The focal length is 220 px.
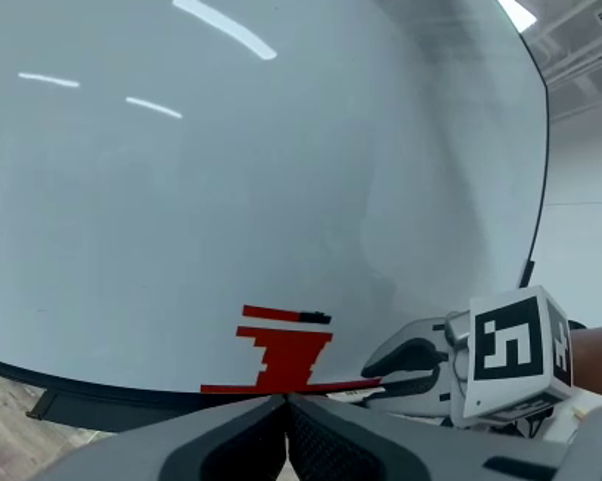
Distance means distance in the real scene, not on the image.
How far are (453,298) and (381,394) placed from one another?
0.694ft

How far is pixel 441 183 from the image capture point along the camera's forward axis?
0.861 ft

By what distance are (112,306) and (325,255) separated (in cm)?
19.1

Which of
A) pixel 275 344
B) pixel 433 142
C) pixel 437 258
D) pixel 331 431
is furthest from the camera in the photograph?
pixel 437 258

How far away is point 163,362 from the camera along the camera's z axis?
15.8 cm

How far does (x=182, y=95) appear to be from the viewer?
14.2 centimetres

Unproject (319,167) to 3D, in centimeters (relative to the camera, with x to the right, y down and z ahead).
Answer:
(1.6, -6.3, 19.4)

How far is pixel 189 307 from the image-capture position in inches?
6.47

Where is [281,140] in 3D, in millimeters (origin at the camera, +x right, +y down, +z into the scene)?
(-15, -81, 177)

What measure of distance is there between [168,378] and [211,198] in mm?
170

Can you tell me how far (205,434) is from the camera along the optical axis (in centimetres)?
5.0

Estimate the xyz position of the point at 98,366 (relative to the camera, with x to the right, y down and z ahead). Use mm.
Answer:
(-184, 107, 132)

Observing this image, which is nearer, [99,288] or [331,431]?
[331,431]

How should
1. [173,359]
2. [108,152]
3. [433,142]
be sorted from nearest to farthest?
[108,152]
[173,359]
[433,142]

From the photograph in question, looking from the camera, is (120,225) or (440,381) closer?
(120,225)

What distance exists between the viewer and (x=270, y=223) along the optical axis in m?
0.18

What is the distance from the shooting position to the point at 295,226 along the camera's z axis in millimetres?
192

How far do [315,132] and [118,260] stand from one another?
0.619ft

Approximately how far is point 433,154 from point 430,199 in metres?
0.06

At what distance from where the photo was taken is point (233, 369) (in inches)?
7.38

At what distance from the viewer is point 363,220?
22.0 centimetres

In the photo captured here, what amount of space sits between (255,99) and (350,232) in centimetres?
14.1
